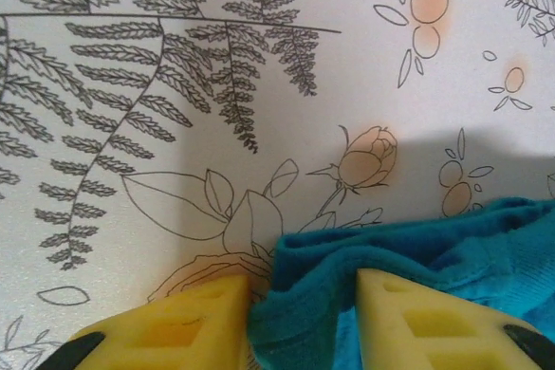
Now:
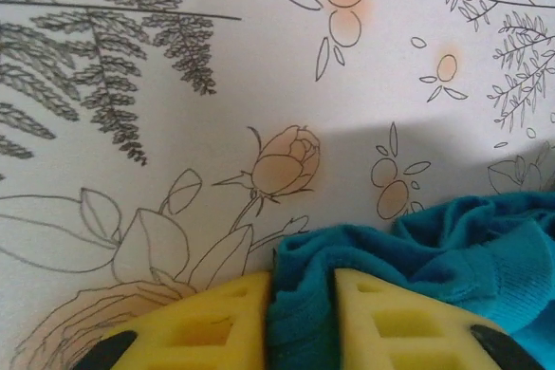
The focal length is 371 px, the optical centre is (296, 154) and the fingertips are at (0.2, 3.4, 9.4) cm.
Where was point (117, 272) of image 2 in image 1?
[225, 243]
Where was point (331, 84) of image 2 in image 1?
[411, 91]
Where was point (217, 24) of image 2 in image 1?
[322, 36]
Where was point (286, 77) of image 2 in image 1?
[374, 83]
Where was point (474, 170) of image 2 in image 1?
[535, 177]
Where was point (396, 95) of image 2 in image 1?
[466, 103]
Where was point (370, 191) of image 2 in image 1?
[437, 190]
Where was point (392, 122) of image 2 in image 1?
[461, 128]
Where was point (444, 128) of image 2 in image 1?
[508, 136]
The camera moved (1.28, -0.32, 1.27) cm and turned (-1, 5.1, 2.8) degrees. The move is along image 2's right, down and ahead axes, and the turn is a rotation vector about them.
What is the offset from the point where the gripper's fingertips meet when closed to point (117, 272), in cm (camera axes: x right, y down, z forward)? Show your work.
Match in image 1: (225, 243)
Lens distortion: small
Without the rotation = (225, 243) rotated by (1, -5.1, -2.8) degrees = (195, 242)
Shift in x = 195 − 117 = 78 px
Pixels from centre = 195 − 296 = -101 px
Depth = (focal length × move right − pixels from centre × move ahead) / shift = (371 × 1.28 − (-101) × 1.27) / 78 = (474.88 − (-128.27)) / 78 = 603.15 / 78 = 7.7 cm
Right of the camera = (x − centre x) × depth / focal length = (117 − 296) × 7.7 / 371 = -3.7 cm
Down from the camera = (y − centre y) × depth / focal length = (272 − 154) × 7.7 / 371 = 2.4 cm
From the fingertips = (right, down, depth) − fingertips = (-3.7, 2.4, 7.7) − (0.2, 3.4, 9.4) = (-3.9, -1.0, -1.7) cm
If I closed now, would that point be between the fingertips? maybe
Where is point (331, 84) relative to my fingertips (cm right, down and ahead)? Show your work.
Match in image 1: (411, 91)
Lens distortion: small
Without the rotation = (411, 91) rotated by (1, -5.1, -2.8) degrees = (373, 81)
Shift in x = 373 − 331 = 42 px
Pixels from centre = 373 − 296 = 77 px
Depth = (focal length × move right − pixels from centre × move ahead) / shift = (371 × 1.28 − 77 × 1.27) / 42 = (474.88 − 97.79) / 42 = 377.09 / 42 = 9.0 cm
Right of the camera = (x − centre x) × depth / focal length = (331 − 296) × 9.0 / 371 = 0.8 cm
Down from the camera = (y − centre y) × depth / focal length = (84 − 154) × 9.0 / 371 = -1.7 cm
From the fingertips = (right, down, depth) − fingertips = (0.8, -1.7, 9.0) − (0.2, 3.4, 9.4) = (0.6, -5.1, -0.4) cm
If I closed now, would that point be between the fingertips? no
